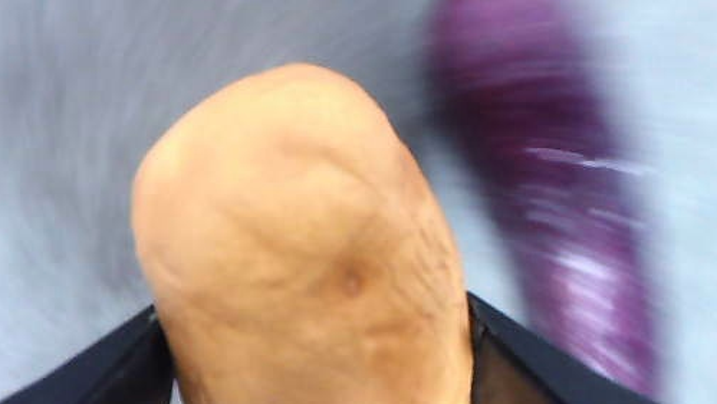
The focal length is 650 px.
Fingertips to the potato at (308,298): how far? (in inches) I estimate 1.3 in.
